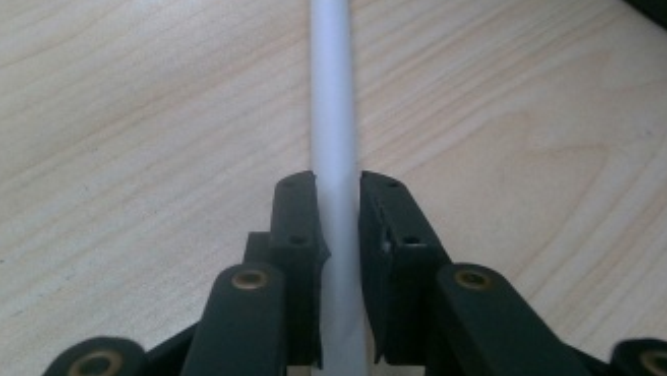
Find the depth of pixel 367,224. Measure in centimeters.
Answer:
8.9
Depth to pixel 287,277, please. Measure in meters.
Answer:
0.075
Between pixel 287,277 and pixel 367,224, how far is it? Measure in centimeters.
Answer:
2.2
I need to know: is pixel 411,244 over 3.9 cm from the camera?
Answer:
Yes.
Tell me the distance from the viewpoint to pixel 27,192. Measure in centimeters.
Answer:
10.9
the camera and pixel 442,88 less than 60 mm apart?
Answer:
No.
